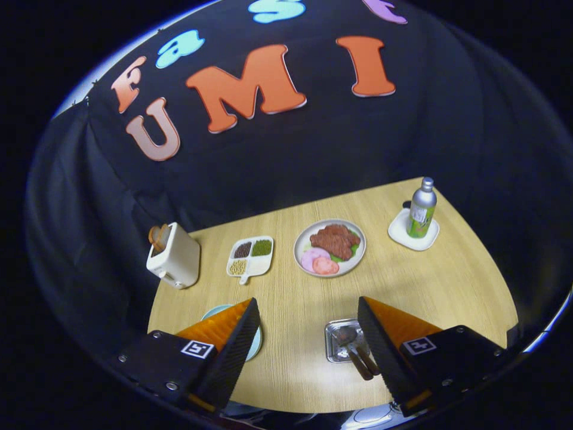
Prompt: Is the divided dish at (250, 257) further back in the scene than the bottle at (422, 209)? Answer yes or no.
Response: yes

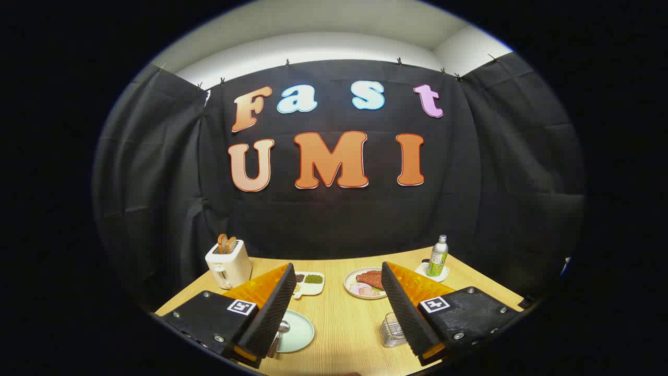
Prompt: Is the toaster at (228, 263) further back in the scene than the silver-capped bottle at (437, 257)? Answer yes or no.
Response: no

